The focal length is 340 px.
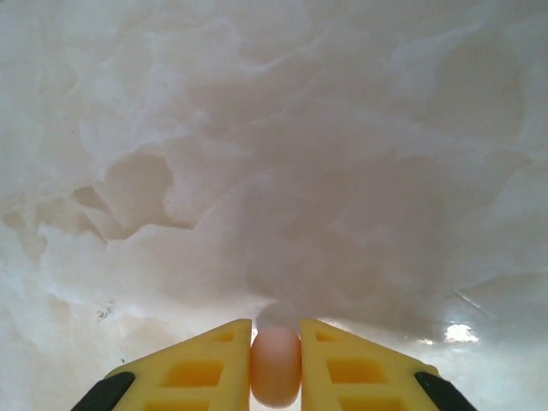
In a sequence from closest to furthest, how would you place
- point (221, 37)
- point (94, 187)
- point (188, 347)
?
point (188, 347)
point (221, 37)
point (94, 187)

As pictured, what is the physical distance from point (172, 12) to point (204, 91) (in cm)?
2.4

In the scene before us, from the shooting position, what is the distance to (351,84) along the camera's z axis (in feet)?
0.29

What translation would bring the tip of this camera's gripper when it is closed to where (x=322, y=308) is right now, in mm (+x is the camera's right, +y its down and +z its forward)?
(14, -5, 10)

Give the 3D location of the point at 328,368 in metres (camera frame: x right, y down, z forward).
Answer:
(0.011, 0.032, 0.067)

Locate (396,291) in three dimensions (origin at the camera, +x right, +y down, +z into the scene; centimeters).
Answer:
(3.5, 2.4, 9.6)

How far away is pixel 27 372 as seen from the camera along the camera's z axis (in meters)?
0.14

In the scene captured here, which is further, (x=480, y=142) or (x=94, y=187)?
(x=94, y=187)

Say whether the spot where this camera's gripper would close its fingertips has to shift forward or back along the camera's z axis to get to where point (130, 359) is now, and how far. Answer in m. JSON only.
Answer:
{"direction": "forward", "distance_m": 0.033}

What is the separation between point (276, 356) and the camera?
0.08 m

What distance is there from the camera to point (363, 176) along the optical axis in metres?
0.09

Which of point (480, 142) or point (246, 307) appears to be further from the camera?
point (246, 307)

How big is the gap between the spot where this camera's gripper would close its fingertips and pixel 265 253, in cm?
2.4

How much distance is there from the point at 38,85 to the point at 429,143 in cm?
12.5

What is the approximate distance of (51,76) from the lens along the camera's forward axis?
4.34 inches

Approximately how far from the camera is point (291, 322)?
0.11m

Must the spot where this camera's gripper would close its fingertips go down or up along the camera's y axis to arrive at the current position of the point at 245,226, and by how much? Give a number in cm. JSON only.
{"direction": "up", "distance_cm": 3.0}

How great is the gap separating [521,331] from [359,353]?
0.05 metres

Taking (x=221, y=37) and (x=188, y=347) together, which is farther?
(x=221, y=37)

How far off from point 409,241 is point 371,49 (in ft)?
0.17

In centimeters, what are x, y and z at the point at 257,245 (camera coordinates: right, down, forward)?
(-0.5, 1.1, 10.4)

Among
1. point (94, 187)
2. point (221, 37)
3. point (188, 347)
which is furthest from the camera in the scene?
point (94, 187)

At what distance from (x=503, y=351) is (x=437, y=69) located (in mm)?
78

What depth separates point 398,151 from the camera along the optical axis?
89 millimetres

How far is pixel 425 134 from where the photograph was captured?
3.40 inches

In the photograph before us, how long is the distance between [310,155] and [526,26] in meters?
0.06

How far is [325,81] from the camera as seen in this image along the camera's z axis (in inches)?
3.54
